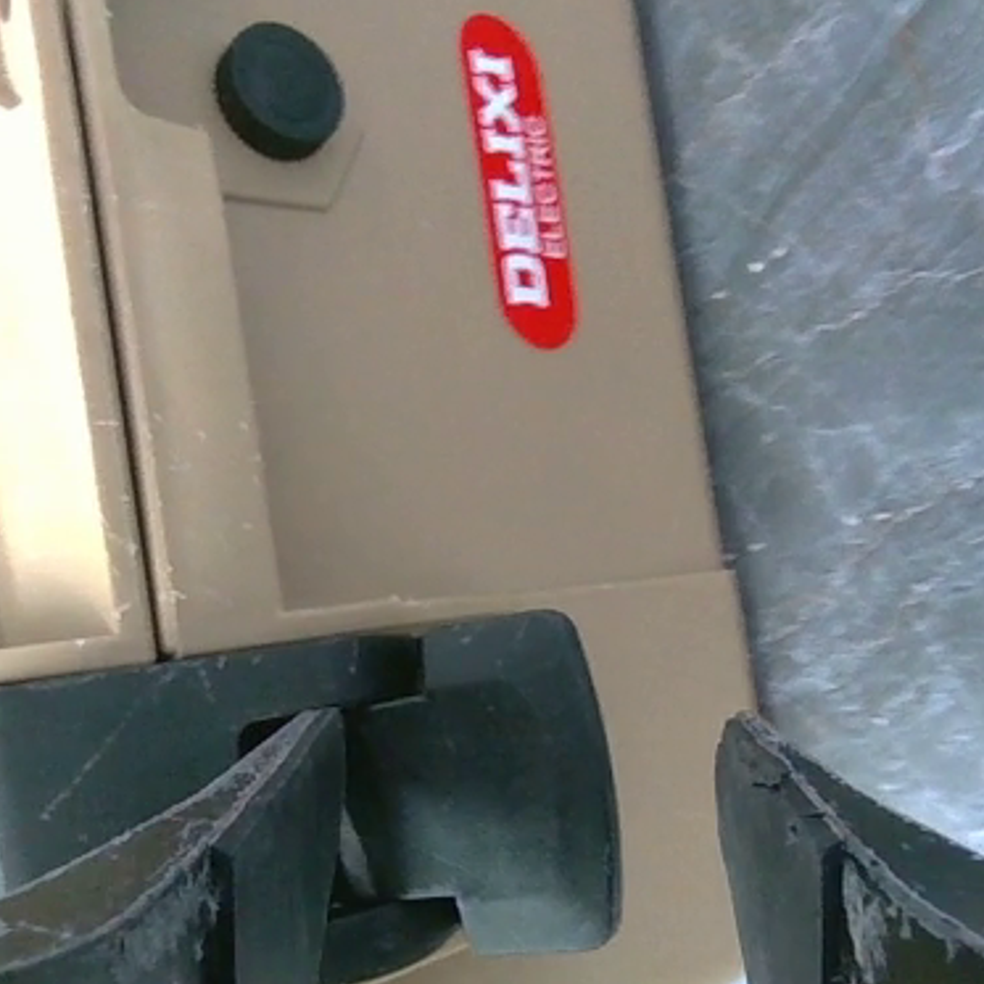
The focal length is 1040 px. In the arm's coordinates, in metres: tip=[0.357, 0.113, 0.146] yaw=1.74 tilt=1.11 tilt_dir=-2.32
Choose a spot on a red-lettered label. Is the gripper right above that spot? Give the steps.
Red-lettered label: at (502, 72)
Going straight down, the gripper lands at: (526, 737)
Gap right in the image ≈ -0.082 m
Gap up in the image ≈ 0.135 m
Image right, in the arm's axes = (cos(yaw), sin(yaw)) = (cos(1.74), sin(1.74)) = (-0.168, 0.986)
Image up, in the arm's axes = (-sin(yaw), cos(yaw)) = (-0.986, -0.168)
Move = gap right × image right + gap up × image up = -0.082 × (-0.168, 0.986) + 0.135 × (-0.986, -0.168) = (-0.119, -0.104) m
New position = tip + move = (0.357, 0.113) + (-0.119, -0.104) = (0.238, 0.009) m
Distance to move = √((-0.119)² + (-0.104)²) = 0.158 m
Lined up (within 0.02 m)? 0.158 ≥ 0.02, so no
